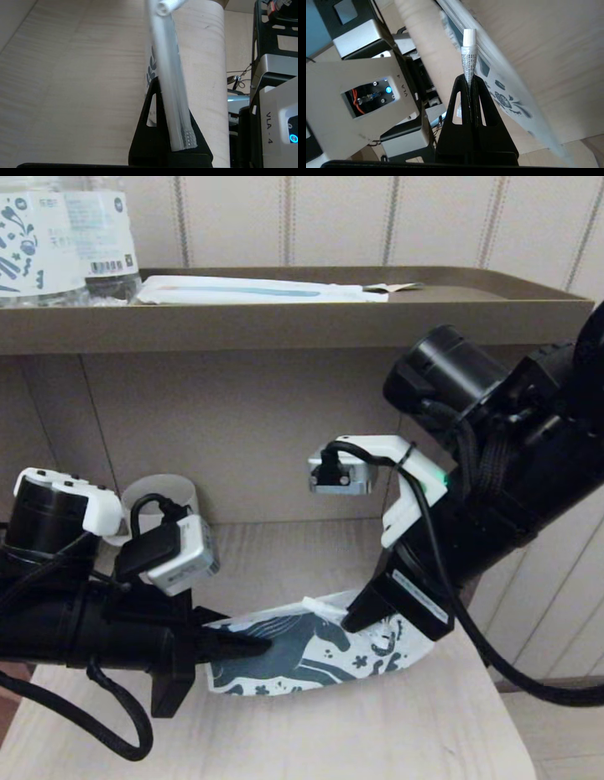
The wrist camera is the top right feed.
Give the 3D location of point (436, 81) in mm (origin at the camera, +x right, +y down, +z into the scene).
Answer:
(-34, -5, 268)

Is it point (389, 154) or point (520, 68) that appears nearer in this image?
point (520, 68)

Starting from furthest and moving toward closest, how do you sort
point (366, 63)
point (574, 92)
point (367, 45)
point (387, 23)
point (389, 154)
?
point (387, 23) → point (389, 154) → point (367, 45) → point (366, 63) → point (574, 92)

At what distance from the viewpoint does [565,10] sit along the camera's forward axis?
0.671ft

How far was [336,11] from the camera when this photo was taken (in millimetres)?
413

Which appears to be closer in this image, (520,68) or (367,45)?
(520,68)

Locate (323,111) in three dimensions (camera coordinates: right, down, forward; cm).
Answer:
(-17.7, 3.7, 19.9)

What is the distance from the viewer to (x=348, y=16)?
40.8cm

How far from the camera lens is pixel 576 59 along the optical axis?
0.694 ft

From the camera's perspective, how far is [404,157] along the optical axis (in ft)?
1.438

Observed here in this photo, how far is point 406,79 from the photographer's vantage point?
429 mm

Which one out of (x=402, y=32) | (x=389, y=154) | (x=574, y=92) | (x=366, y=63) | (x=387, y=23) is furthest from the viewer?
(x=387, y=23)

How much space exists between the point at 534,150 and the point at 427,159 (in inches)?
11.57

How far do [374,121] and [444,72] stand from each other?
157mm

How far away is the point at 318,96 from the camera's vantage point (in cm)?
20.0

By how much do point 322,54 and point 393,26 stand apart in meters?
0.820

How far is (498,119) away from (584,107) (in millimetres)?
212

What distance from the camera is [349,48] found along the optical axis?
16.06 inches

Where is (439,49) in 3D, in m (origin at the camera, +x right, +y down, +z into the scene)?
(-0.026, -0.057, 0.252)

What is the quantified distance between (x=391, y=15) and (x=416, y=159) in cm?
105.1

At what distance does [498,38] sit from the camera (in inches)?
9.03

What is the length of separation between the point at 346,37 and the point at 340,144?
1.054ft

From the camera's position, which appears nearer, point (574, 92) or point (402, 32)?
point (574, 92)
